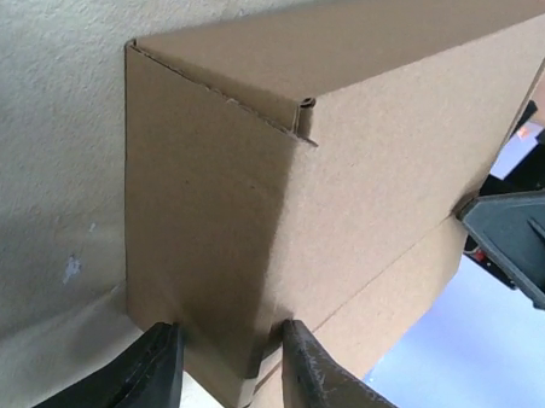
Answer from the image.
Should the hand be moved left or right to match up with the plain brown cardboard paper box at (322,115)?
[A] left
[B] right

B

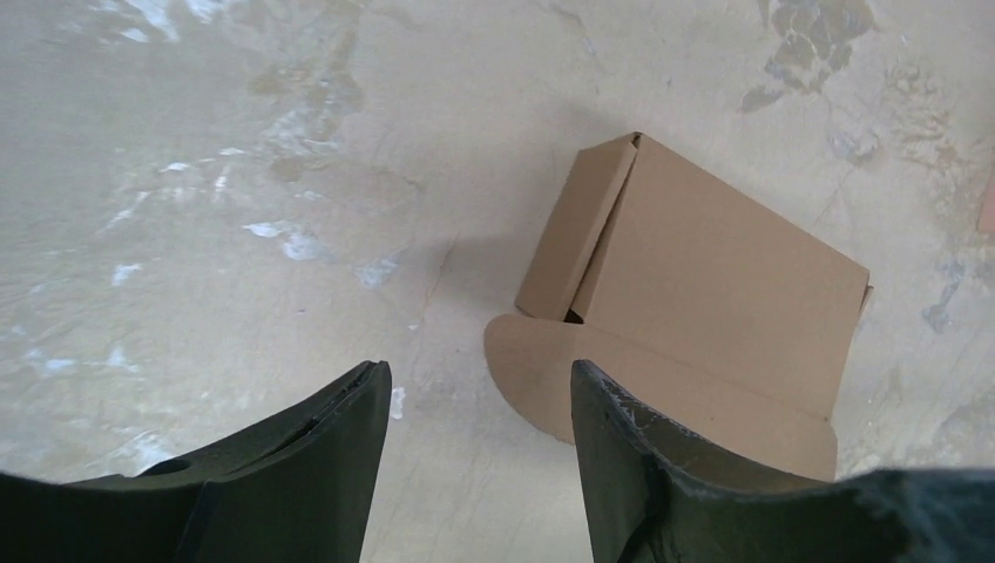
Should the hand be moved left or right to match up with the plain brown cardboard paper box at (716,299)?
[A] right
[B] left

A

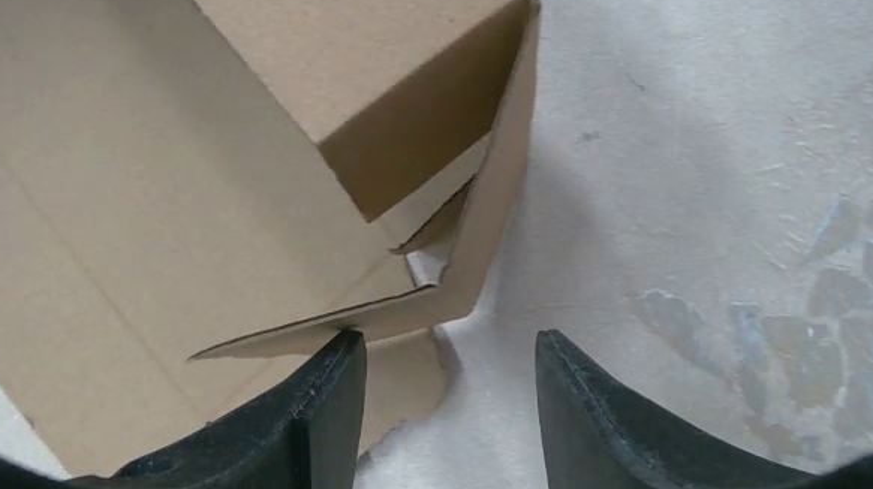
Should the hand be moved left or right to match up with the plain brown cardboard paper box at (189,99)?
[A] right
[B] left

B

